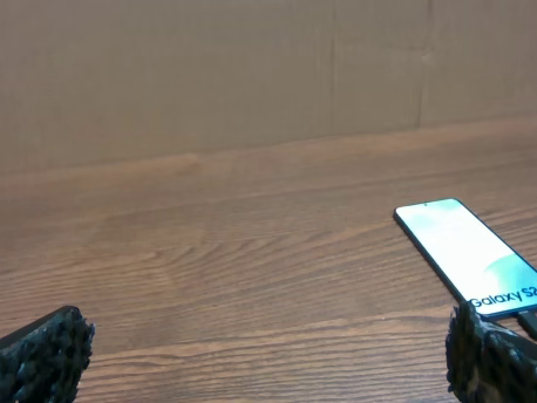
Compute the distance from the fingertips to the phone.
0.291 meters
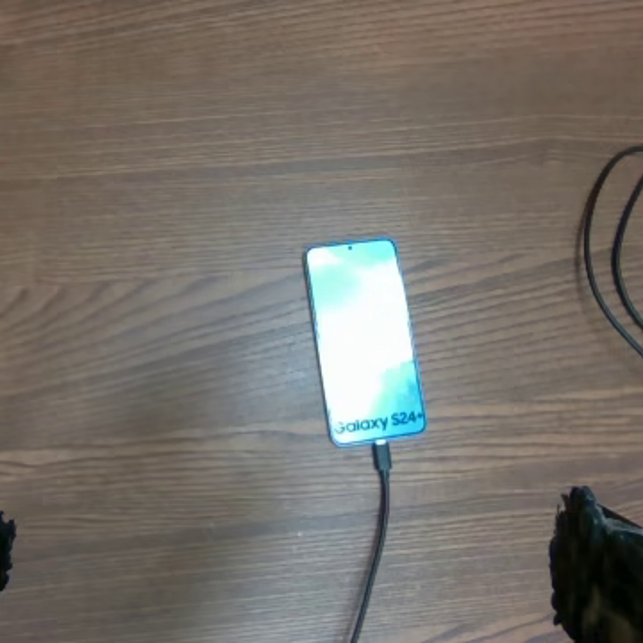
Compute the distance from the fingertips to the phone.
0.369 meters
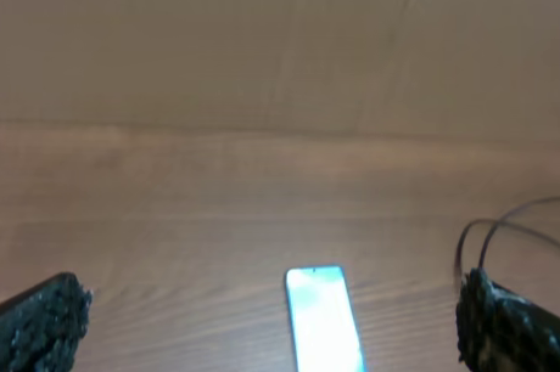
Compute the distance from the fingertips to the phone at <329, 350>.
0.401 meters
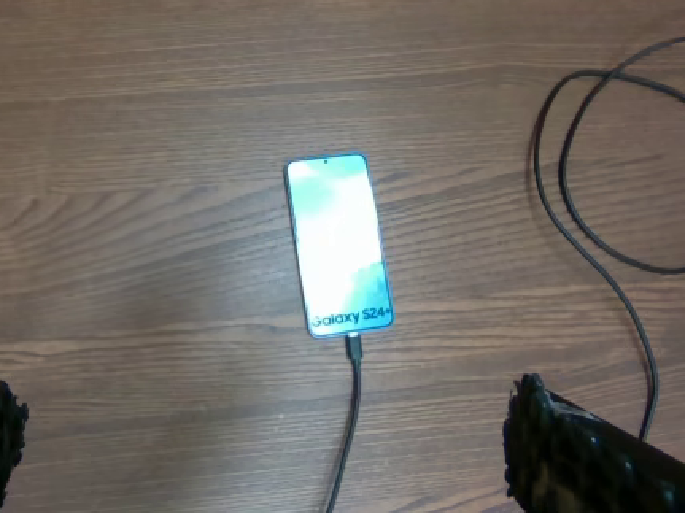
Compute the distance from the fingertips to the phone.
0.373 meters
